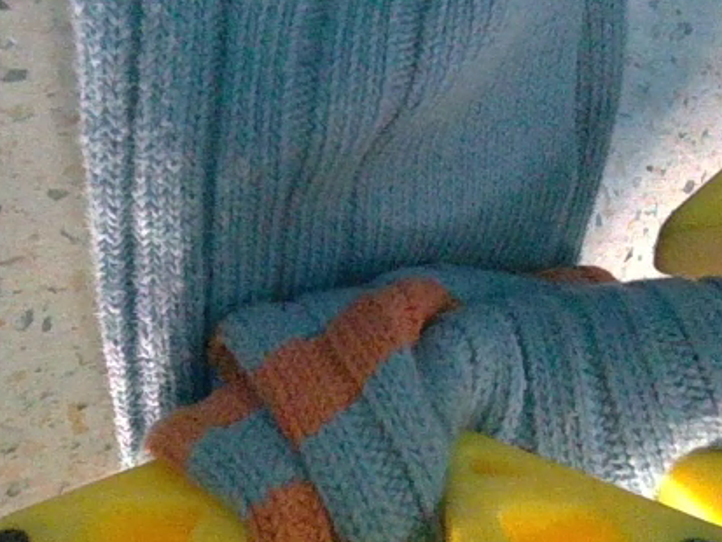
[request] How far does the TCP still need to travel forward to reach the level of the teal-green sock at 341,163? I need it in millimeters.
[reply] about 14 mm
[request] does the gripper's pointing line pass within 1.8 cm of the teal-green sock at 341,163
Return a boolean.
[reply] false
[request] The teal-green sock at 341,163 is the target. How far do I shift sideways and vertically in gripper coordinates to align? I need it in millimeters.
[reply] 1 mm left; 39 mm up
